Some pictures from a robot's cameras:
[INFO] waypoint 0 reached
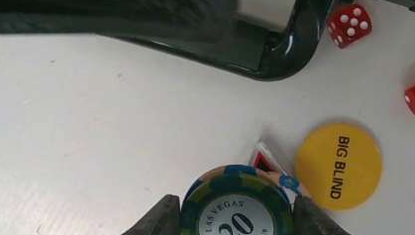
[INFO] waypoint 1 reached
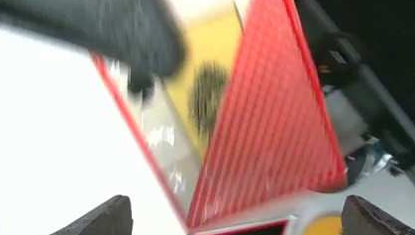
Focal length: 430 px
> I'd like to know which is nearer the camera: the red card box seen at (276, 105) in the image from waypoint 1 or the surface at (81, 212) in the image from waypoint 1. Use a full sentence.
Of the surface at (81, 212) in the image from waypoint 1 and the red card box seen at (276, 105) in the image from waypoint 1, the one nearer the lens is the red card box seen at (276, 105) in the image from waypoint 1.
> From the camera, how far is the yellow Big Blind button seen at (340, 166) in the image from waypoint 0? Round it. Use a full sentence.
The yellow Big Blind button seen at (340, 166) in the image from waypoint 0 appears at a camera distance of 23 cm.
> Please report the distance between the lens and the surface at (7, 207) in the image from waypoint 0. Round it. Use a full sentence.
The surface at (7, 207) in the image from waypoint 0 has a depth from the camera of 24 cm.
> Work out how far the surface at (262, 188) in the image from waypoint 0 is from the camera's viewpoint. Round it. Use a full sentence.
The depth of the surface at (262, 188) in the image from waypoint 0 is 14 cm.
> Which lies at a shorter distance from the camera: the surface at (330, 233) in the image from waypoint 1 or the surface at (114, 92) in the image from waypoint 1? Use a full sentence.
Between the surface at (330, 233) in the image from waypoint 1 and the surface at (114, 92) in the image from waypoint 1, the one that comes first in depth is the surface at (114, 92) in the image from waypoint 1.
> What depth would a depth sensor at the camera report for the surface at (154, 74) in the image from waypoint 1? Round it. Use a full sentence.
The surface at (154, 74) in the image from waypoint 1 appears at a camera distance of 13 cm.
